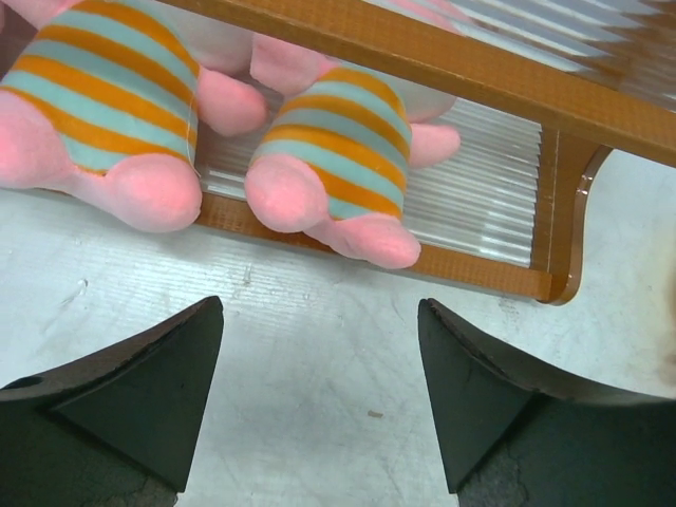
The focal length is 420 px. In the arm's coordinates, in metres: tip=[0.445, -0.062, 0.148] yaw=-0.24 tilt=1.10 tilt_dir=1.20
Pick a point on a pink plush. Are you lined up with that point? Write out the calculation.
Pink plush: pixel (104, 97)
Where the gripper would land if lowered vertically: (281, 321)
Gap right in the image ~ -0.089 m
Gap up in the image ~ 0.087 m
Image right, in the arm's axes = (cos(yaw), sin(yaw)) = (cos(-0.24), sin(-0.24)) = (0.971, -0.238)
Image up, in the arm's axes = (-sin(yaw), cos(yaw)) = (0.238, 0.971)
Move = gap right * image right + gap up * image up = -0.089 * (0.971, -0.238) + 0.087 * (0.238, 0.971) = (-0.066, 0.106) m
New position = tip + move = (0.445, -0.062) + (-0.066, 0.106) = (0.379, 0.044) m
Length of the move = sqrt((-0.066)**2 + 0.106**2) = 0.125 m
Lined up (within 0.02 m)? 0.125 >= 0.02, so no
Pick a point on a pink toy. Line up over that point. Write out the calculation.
Pink toy: pixel (327, 174)
Where the gripper would land if lowered vertically: (281, 321)
Gap right in the image ~ 0.009 m
Gap up in the image ~ 0.064 m
Image right, in the arm's axes = (cos(yaw), sin(yaw)) = (cos(-0.24), sin(-0.24)) = (0.971, -0.238)
Image up, in the arm's axes = (-sin(yaw), cos(yaw)) = (0.238, 0.971)
Move = gap right * image right + gap up * image up = 0.009 * (0.971, -0.238) + 0.064 * (0.238, 0.971) = (0.024, 0.060) m
New position = tip + move = (0.445, -0.062) + (0.024, 0.060) = (0.469, -0.002) m
Length of the move = sqrt(0.024**2 + 0.060**2) = 0.065 m
Lined up to begin with (within 0.02 m)? 0.065 >= 0.02, so no
